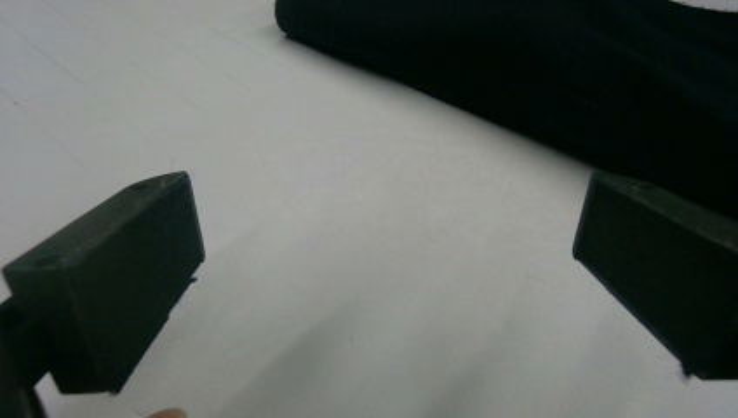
Input: Depth reading at point (67, 26)?
A: 25 cm
B: 5 cm
C: 12 cm
Output: A
Input: Identify the one closer to the camera: point (275, 256) or point (498, 363).
A: point (498, 363)
B: point (275, 256)
Output: A
Input: When you look at this photo, can you tell me which of the two, point (592, 122) or point (319, 223), is positioned farther away from the camera that took it?
A: point (319, 223)
B: point (592, 122)
Output: B
Input: Give the depth of point (225, 225) relative to the camera.
A: 21 cm
B: 10 cm
C: 7 cm
D: 15 cm
Output: D
Input: what's the real distance point (498, 363) to point (592, 122)
A: 59 cm
B: 13 cm
C: 28 cm
Output: B
Input: What's the distance to point (221, 269) from the camera position?
A: 28 cm
B: 14 cm
Output: B
